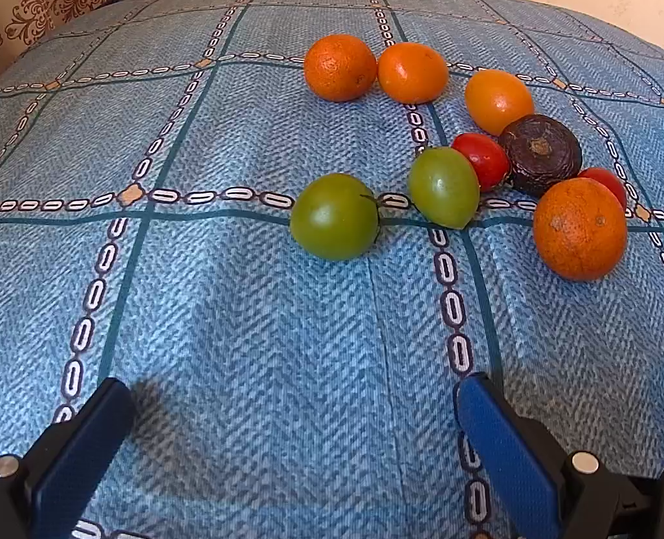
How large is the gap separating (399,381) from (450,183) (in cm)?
7.1

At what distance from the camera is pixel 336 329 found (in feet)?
0.408

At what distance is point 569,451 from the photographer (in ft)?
0.323

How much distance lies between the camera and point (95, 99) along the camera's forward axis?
8.08 inches

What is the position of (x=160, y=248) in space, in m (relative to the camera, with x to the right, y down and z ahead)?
(-0.063, -0.008, 0.137)

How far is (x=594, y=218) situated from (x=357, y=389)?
101 millimetres

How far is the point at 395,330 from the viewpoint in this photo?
0.125 meters

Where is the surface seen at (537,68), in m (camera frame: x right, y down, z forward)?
(0.158, -0.149, 0.243)

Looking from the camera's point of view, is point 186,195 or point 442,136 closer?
point 186,195

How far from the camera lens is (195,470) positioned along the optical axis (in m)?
0.095

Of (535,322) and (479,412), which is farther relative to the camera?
(535,322)

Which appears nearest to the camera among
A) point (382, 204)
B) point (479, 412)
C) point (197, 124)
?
point (479, 412)

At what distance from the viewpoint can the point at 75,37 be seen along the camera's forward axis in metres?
0.285

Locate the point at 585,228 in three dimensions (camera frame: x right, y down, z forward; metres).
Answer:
(0.089, -0.014, 0.118)

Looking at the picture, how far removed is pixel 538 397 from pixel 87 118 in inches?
10.31

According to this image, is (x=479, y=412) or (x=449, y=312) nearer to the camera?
(x=479, y=412)

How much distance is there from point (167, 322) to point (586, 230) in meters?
0.145

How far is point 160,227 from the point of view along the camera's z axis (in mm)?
143

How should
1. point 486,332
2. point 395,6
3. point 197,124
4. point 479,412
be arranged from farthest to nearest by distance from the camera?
point 395,6 > point 197,124 > point 486,332 > point 479,412

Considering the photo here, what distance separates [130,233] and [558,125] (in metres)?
0.191

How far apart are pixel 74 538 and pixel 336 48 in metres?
0.228

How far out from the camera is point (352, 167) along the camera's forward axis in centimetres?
17.0

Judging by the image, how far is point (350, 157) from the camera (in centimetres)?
17.4
